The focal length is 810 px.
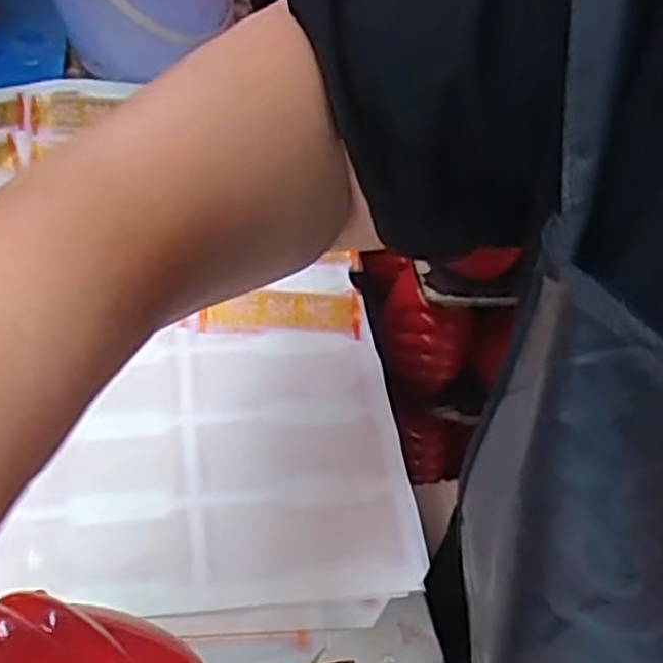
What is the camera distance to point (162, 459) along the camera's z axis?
401 mm

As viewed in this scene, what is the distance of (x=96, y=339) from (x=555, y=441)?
12.8cm

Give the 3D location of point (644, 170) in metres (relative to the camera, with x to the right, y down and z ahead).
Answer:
(0.078, -0.039, 0.219)

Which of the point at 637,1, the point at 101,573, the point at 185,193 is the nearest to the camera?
the point at 637,1

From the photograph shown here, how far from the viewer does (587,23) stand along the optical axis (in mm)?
224

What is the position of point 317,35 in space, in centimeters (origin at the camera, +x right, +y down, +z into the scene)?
(-0.6, -10.1, 29.4)

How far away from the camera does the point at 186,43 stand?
609 millimetres

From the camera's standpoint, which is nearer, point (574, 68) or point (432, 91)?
point (574, 68)

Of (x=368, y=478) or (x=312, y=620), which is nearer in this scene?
(x=312, y=620)

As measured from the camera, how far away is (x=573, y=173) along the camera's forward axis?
0.743 feet

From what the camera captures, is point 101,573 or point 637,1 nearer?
point 637,1

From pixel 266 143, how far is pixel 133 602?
0.698 feet

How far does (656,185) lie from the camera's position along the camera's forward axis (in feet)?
0.715

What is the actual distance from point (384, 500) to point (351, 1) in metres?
0.224

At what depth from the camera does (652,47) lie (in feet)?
0.703

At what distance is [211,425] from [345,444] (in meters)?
0.070

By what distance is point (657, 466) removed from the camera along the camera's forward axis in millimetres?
210

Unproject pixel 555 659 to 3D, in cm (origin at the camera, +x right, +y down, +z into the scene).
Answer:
(6.4, 9.4, 22.9)

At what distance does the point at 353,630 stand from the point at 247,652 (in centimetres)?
4.9

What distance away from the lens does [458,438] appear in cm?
100.3

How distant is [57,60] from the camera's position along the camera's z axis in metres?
0.665

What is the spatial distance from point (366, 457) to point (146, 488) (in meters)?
0.114

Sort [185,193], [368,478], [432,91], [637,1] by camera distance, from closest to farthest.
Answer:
[637,1] < [185,193] < [432,91] < [368,478]
